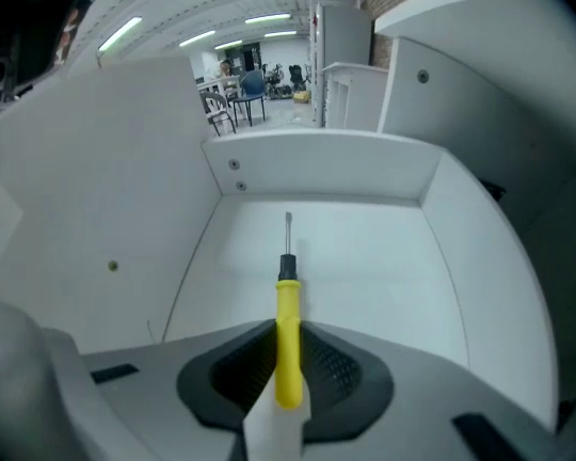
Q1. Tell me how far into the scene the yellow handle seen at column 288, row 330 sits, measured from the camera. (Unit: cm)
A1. 10.1

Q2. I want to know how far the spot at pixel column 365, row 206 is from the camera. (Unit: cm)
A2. 17.3

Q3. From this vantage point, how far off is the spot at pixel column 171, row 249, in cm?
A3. 13.5

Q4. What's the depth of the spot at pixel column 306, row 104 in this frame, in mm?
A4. 3146

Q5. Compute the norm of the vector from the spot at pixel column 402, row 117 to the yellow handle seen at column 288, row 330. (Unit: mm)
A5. 230

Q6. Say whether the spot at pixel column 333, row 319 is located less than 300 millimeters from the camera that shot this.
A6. yep

